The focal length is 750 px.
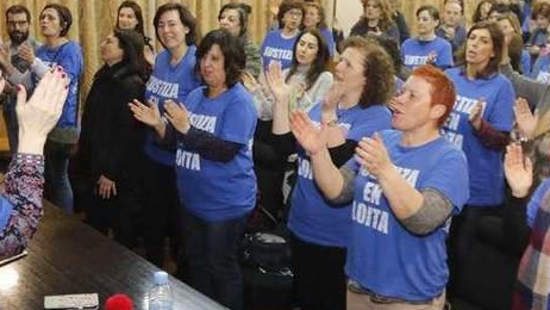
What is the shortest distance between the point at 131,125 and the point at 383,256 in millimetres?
1893

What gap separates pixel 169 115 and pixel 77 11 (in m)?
4.31

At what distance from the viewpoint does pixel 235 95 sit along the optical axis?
3.31 m

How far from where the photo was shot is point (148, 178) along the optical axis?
3969 mm

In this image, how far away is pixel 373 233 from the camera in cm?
247

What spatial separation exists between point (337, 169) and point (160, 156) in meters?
1.48

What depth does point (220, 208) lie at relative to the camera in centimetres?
332

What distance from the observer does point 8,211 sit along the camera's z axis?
4.82ft

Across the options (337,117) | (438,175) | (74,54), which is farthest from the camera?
(74,54)

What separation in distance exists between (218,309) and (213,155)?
105 cm

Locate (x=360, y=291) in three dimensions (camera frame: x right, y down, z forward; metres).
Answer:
(0.28, 0.46, 2.56)

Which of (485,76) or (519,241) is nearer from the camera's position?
(519,241)

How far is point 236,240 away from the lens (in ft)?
11.3

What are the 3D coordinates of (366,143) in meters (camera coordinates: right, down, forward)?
(0.27, -0.03, 2.31)

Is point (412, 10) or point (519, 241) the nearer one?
point (519, 241)

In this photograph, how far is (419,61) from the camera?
5855 millimetres

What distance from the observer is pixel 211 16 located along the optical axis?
8.05 m

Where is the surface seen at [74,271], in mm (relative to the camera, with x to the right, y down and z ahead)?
(-670, 388, 2477)

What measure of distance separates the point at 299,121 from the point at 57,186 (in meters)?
2.29

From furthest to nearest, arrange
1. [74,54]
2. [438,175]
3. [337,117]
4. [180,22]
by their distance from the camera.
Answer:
[74,54]
[180,22]
[337,117]
[438,175]

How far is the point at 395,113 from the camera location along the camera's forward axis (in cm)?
247

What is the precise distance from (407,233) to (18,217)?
1.30 metres

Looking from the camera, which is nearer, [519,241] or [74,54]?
[519,241]
